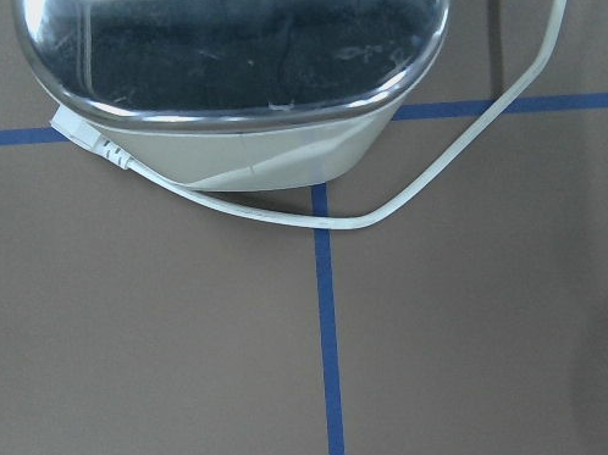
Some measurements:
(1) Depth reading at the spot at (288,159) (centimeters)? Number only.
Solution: 25.9
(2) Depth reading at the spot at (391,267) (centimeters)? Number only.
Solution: 37.3
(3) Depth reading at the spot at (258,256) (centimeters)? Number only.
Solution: 37.0
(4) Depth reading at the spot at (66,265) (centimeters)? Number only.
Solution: 36.5
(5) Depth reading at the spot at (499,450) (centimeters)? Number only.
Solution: 36.8
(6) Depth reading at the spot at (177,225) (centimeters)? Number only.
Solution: 37.0
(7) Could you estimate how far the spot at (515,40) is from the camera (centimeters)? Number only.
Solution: 38.7
